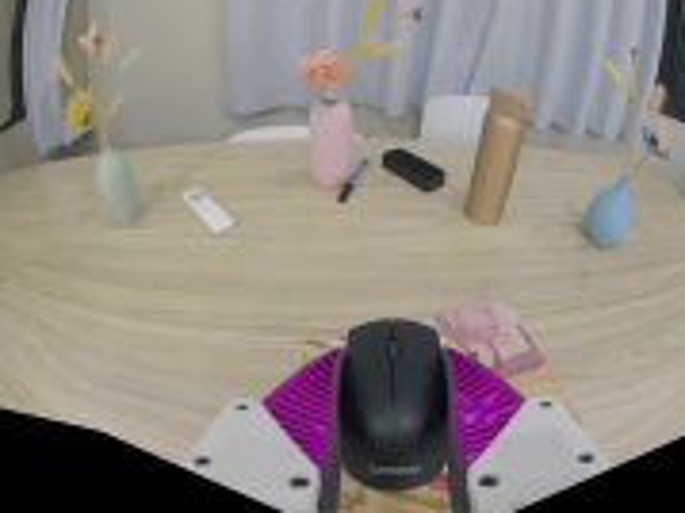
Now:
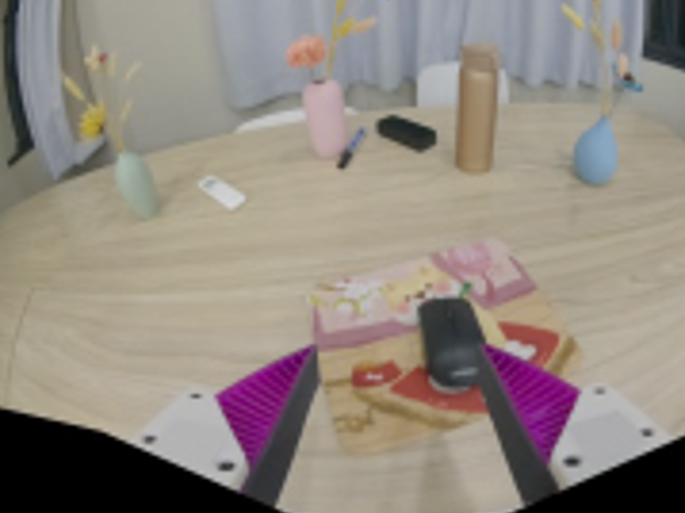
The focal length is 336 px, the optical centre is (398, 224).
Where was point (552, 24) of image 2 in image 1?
[568, 68]
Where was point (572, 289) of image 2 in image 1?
[578, 363]
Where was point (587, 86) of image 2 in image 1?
[594, 134]
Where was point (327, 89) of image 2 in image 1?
[337, 113]
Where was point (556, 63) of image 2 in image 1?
[566, 107]
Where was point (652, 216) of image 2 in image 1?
[657, 284]
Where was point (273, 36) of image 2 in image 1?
[282, 43]
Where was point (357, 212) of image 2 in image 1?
[356, 256]
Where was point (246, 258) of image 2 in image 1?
[229, 294]
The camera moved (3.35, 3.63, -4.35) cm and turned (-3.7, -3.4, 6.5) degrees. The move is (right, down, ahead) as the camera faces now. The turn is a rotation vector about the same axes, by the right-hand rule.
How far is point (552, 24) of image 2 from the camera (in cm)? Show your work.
Same point in image 1: (568, 68)
Lens distortion: too large to triangulate
Estimated depth ≈ 98.8 cm
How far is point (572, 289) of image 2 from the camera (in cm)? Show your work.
Same point in image 1: (578, 363)
Lens distortion: too large to triangulate
Estimated depth ≈ 36.4 cm
